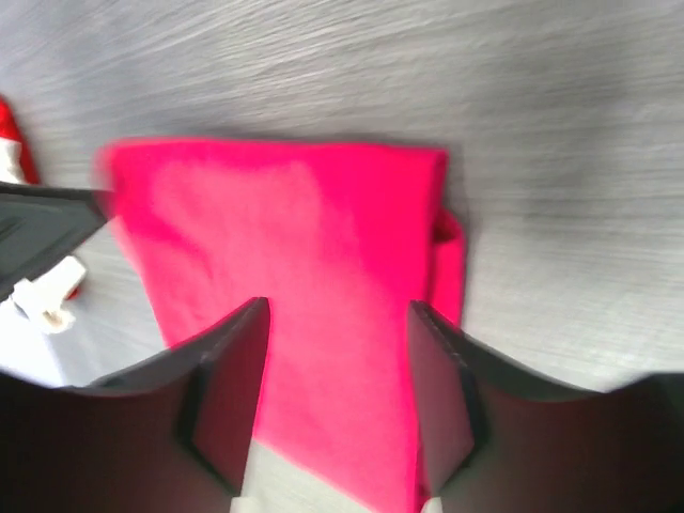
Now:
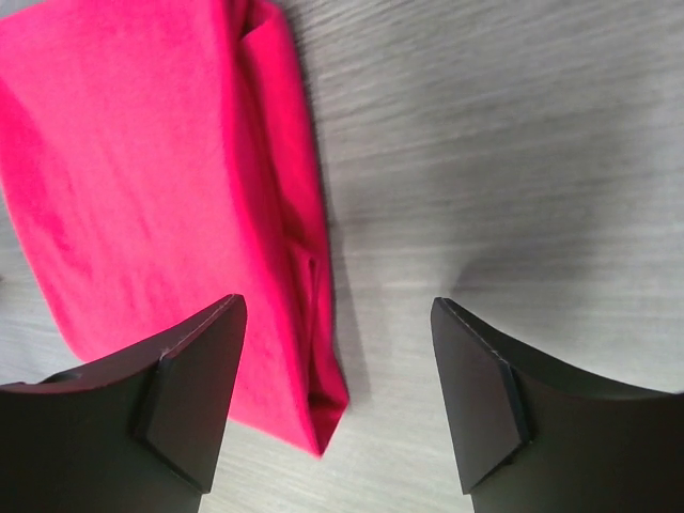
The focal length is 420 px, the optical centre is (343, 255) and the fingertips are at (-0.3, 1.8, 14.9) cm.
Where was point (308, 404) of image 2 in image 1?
[415, 489]
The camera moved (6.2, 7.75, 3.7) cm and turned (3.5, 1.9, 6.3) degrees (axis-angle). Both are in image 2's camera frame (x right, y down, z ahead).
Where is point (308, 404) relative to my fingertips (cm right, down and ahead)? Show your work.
Same point in image 1: (415, 489)
Lens distortion: small
With the camera's turn undone = (415, 489) rotated by (-3.5, -1.9, -6.3) degrees = (430, 513)
Parallax in x = 430 − 308 = 122 px
Pixels from centre = 430 − 343 = 87 px
Depth = (focal length × move right − pixels from centre × move ahead) ÷ parallax = (420 × 6.2 − 87 × 3.7) ÷ 122 = (2604 − 321.9) ÷ 122 = 2282.1 ÷ 122 = 18.7 cm
Right of the camera = (x − centre x) × depth ÷ focal length = (308 − 343) × 18.7 ÷ 420 = -1.6 cm
Down from the camera = (y − centre y) × depth ÷ focal length = (404 − 255) × 18.7 ÷ 420 = 6.6 cm
From the fingertips = (right, down, depth) − fingertips = (-1.6, 6.6, 18.7) − (-0.3, 1.8, 14.9) = (-1.3, 4.8, 3.8) cm
Would the fingertips close on that exact spot? no
